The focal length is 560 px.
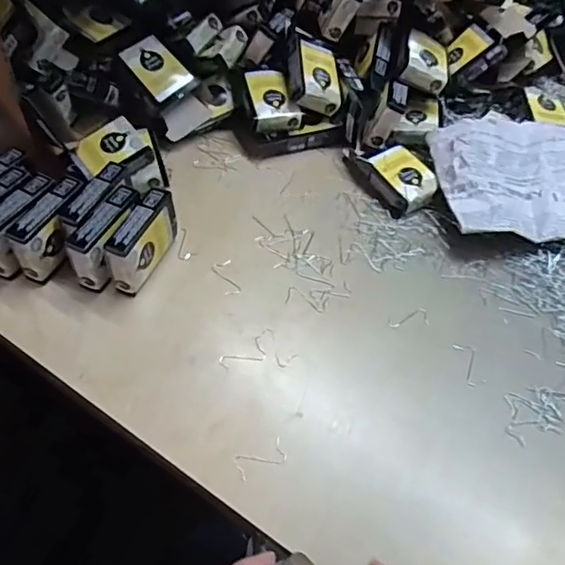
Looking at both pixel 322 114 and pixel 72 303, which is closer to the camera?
pixel 72 303

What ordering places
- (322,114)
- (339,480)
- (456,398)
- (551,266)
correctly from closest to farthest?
(339,480) → (456,398) → (551,266) → (322,114)

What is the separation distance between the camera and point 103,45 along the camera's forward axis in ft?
1.789

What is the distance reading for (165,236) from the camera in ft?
1.514

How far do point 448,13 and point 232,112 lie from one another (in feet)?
0.944

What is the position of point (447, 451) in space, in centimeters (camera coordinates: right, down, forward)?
(11.7, 12.0, 40.3)

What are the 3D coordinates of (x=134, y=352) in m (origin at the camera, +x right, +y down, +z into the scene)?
(-0.113, 0.053, 0.426)

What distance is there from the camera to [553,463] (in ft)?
1.313

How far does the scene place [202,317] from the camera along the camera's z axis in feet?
1.478

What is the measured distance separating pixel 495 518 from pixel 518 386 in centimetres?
10.5

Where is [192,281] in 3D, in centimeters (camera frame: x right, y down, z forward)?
(-7.6, -0.1, 47.0)

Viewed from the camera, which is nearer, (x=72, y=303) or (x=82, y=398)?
(x=82, y=398)

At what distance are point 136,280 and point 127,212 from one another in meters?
0.055

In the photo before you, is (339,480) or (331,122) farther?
(331,122)

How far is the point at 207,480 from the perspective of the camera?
37.5 cm

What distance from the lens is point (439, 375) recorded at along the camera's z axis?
439 millimetres

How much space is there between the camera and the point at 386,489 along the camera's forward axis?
384 millimetres

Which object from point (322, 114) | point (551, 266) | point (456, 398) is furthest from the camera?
point (322, 114)

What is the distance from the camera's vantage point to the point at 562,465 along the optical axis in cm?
40.0

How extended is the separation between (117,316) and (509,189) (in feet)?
1.220

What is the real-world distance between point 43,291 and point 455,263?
0.355 meters

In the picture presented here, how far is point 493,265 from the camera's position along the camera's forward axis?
50.3 cm

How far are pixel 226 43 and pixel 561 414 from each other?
0.450 meters
